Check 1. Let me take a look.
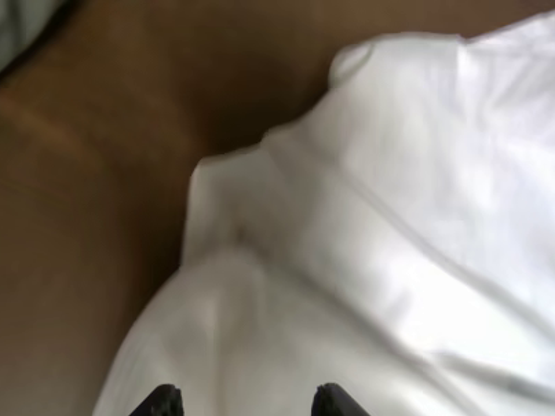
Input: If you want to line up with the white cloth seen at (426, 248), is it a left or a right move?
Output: From what I can see, right.
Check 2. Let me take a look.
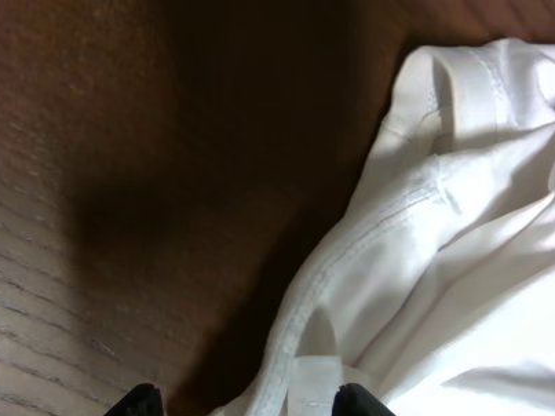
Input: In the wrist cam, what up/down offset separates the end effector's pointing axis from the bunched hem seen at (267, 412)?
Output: Just 2.1 cm down.
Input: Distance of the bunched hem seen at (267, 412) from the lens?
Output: The bunched hem seen at (267, 412) sits about 12.1 cm away.
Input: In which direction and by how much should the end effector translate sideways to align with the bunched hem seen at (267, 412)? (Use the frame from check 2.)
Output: Something like 0.6 cm to the right.
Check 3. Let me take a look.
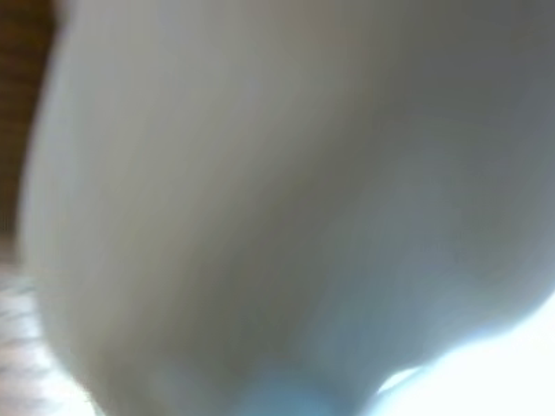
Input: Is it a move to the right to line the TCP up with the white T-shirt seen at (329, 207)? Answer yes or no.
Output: yes
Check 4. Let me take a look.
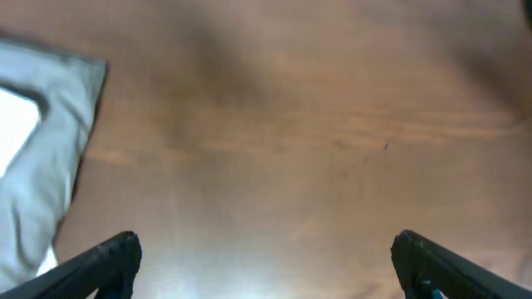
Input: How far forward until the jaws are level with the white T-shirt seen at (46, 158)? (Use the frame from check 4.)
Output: The white T-shirt seen at (46, 158) is 14.7 cm ahead.
